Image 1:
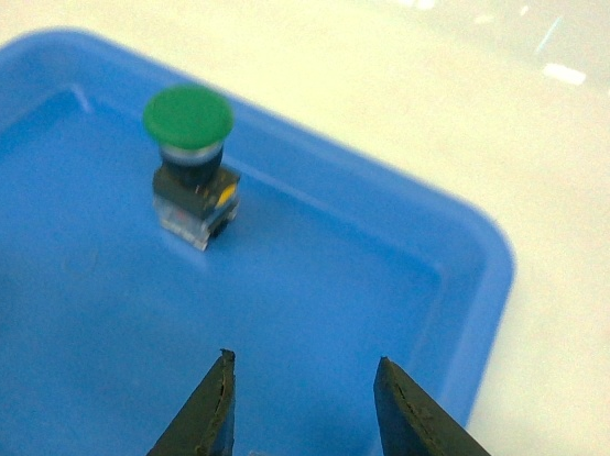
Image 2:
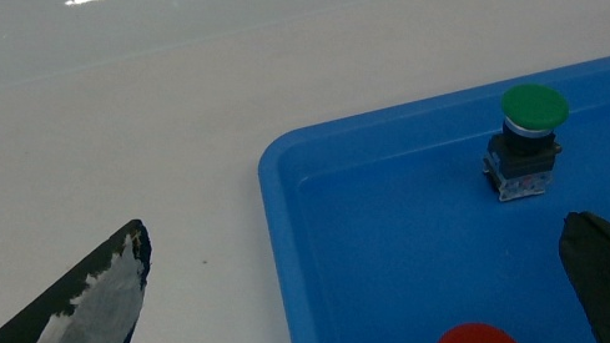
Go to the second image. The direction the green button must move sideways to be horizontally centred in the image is left.
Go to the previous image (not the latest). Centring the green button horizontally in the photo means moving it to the right.
